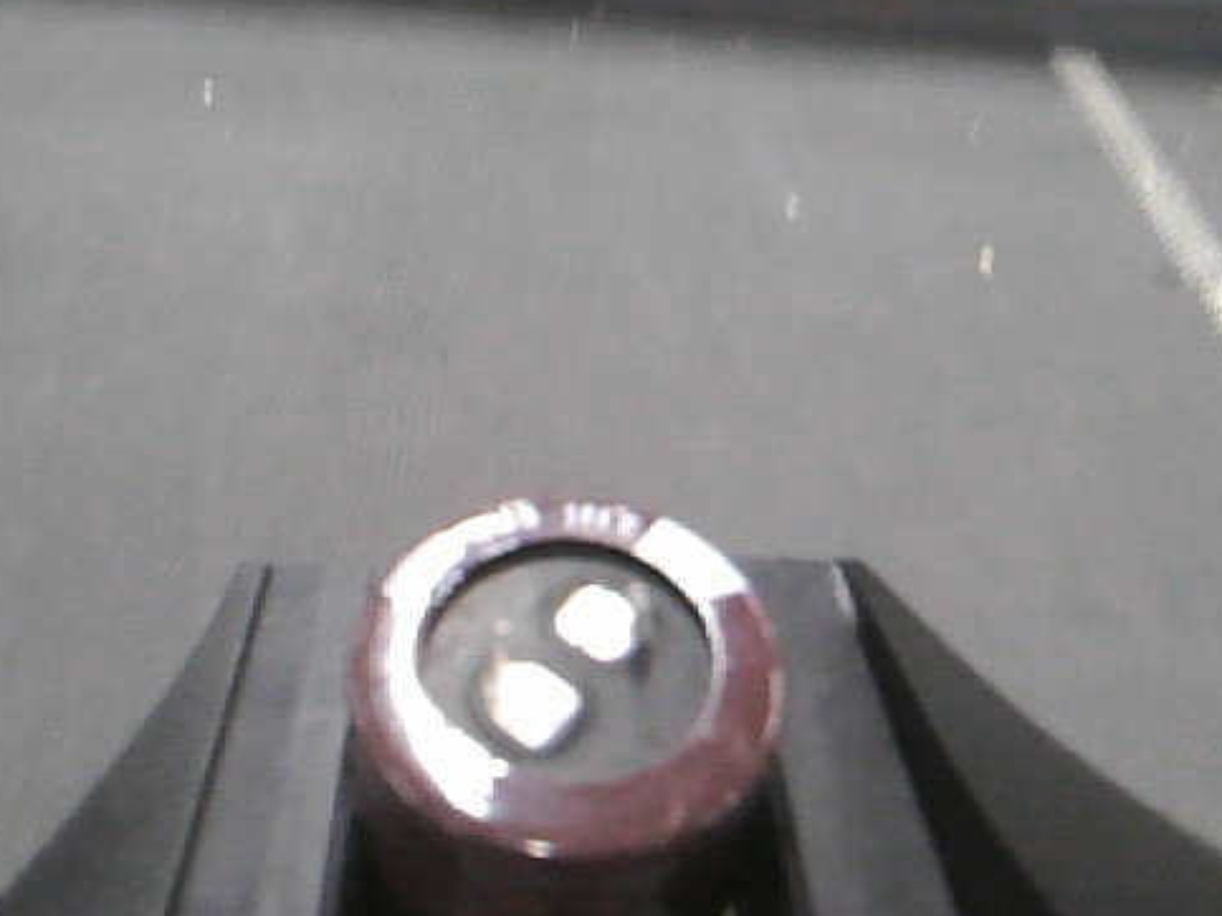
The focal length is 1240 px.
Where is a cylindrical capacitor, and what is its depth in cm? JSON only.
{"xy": [567, 684], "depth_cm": 8.7}
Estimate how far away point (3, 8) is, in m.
0.696
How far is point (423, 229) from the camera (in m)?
0.581
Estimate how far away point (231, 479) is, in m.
0.461
